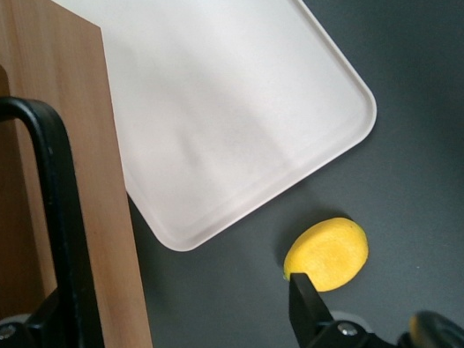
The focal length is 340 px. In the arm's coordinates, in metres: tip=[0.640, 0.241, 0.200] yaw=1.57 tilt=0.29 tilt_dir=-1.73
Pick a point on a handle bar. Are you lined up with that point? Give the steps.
Handle bar: pixel (54, 197)
Where the gripper would land: (257, 195)
Gap right in the image ≈ -0.029 m
Gap up in the image ≈ 0.045 m
Image right, in the arm's axes = (cos(yaw), sin(yaw)) = (cos(1.57), sin(1.57)) = (0.001, 1.000)
Image up, in the arm's axes = (-sin(yaw), cos(yaw)) = (-1.000, 0.001)
Move = gap right × image right + gap up × image up = -0.029 × (0.001, 1.000) + 0.045 × (-1.000, 0.001) = (-0.045, -0.029) m
New position = tip + move = (0.640, 0.241) + (-0.045, -0.029) = (0.595, 0.212) m
Length of the move = √((-0.045)² + (-0.029)²) = 0.054 m
Lined up (within 0.02 m)? 0.054 ≥ 0.02, so no
